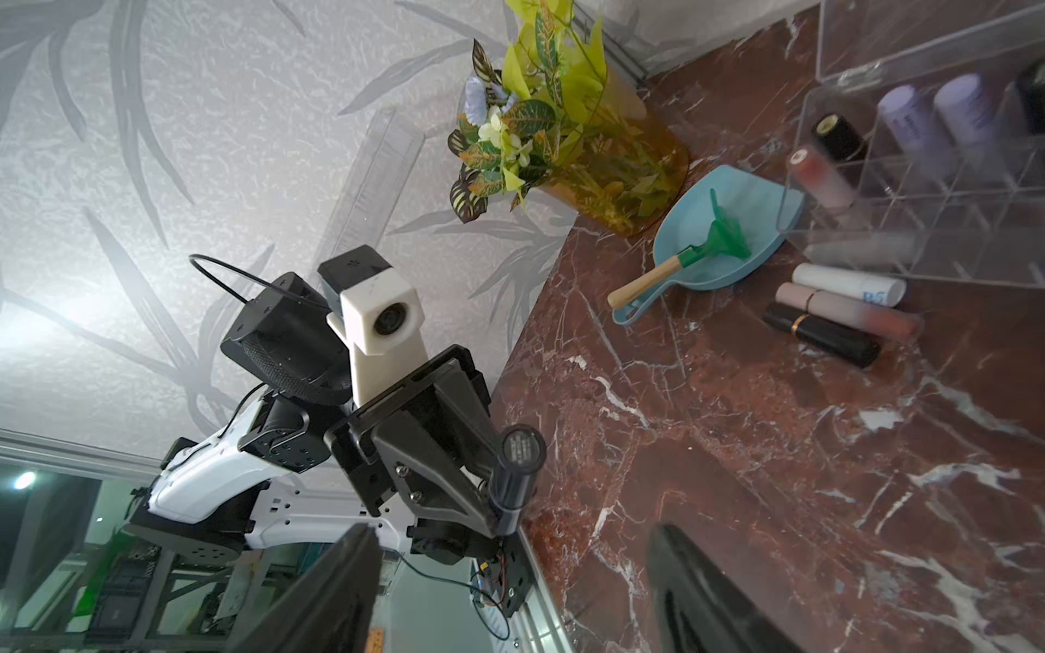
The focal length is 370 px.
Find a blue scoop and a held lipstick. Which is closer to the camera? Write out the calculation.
Blue scoop: pixel (688, 226), depth ≈ 45.9 cm
Held lipstick: pixel (517, 469), depth ≈ 14.1 cm
Compare the depths: 14.1 < 45.9
Answer: held lipstick
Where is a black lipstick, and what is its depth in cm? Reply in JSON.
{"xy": [819, 334], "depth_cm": 28.3}
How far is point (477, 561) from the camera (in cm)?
59.1
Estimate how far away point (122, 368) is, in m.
0.632
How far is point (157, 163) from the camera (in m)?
0.572
